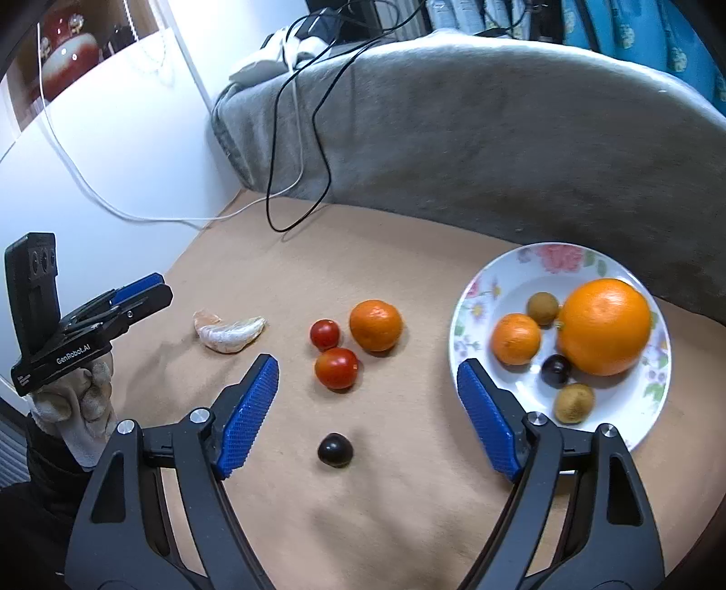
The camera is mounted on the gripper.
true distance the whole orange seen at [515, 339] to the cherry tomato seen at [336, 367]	5 inches
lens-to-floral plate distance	8 inches
